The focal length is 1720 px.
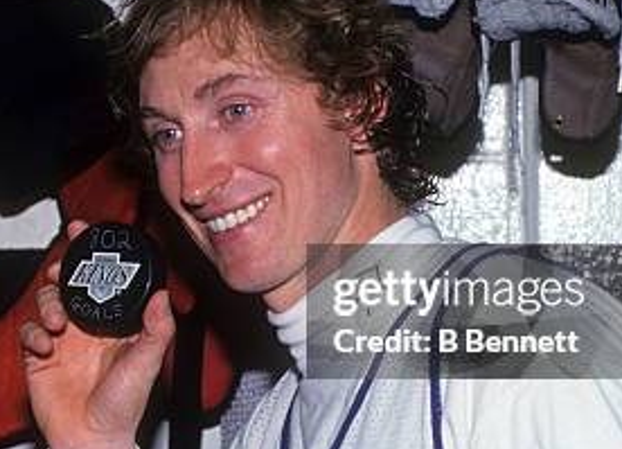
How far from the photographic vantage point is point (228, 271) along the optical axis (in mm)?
1416

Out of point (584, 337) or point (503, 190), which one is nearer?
point (584, 337)

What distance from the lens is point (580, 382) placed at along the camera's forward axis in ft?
3.76

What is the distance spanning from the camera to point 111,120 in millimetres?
1907

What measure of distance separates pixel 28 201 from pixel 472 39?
24.2 inches

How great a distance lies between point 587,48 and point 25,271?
757 mm

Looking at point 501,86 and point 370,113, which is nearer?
point 370,113

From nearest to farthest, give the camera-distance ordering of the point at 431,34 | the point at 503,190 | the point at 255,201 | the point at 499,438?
1. the point at 499,438
2. the point at 255,201
3. the point at 431,34
4. the point at 503,190

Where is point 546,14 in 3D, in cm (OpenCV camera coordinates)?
(21, -19, 156)

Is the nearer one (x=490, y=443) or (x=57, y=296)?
(x=490, y=443)

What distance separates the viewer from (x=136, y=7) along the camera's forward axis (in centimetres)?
149

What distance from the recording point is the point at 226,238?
1.41m

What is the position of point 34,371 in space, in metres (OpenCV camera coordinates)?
(-0.23, 0.12, 1.44)

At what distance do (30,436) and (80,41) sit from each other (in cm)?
47

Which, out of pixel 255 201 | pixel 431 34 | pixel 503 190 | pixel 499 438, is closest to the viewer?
pixel 499 438

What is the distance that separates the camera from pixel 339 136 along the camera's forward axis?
1447 millimetres

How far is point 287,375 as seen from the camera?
1.56 metres

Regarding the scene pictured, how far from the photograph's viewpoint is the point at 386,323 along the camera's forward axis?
1.35 metres

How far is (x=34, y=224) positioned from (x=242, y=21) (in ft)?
2.28

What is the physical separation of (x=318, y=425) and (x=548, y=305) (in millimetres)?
240

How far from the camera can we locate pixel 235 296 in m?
1.93

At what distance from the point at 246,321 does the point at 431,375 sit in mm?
671

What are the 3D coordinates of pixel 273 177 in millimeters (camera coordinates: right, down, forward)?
(-30, -39, 1405)
